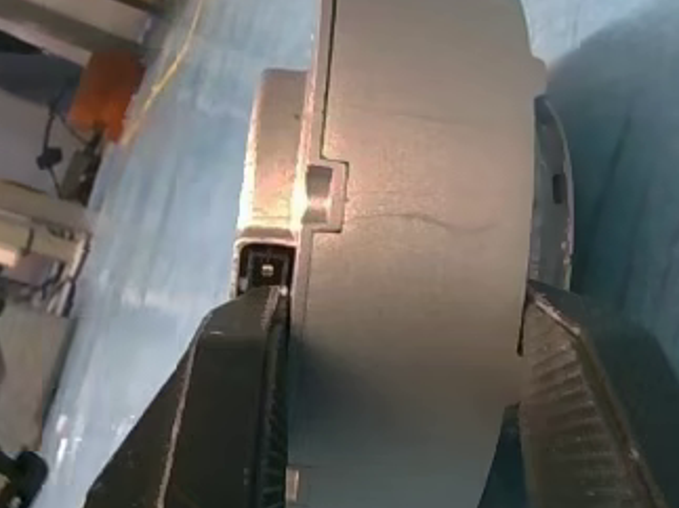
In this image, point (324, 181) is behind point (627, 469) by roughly 2.6 cm.
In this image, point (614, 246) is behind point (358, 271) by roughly 3.9 cm.
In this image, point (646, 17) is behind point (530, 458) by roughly 4.9 cm.
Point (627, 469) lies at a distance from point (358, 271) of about 3.4 cm.
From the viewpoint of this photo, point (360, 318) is 9.0 cm away.
